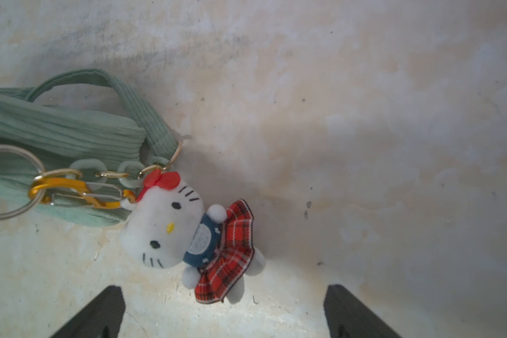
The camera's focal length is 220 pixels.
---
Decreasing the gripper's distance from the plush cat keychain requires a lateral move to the left.
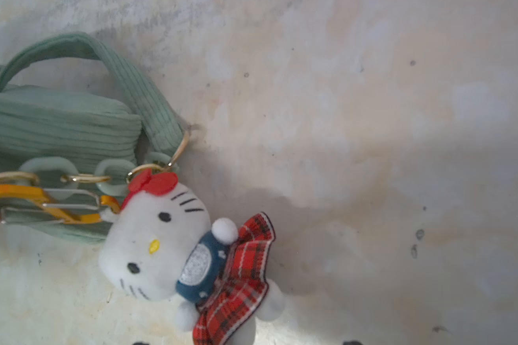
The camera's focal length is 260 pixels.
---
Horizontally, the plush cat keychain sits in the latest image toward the left.
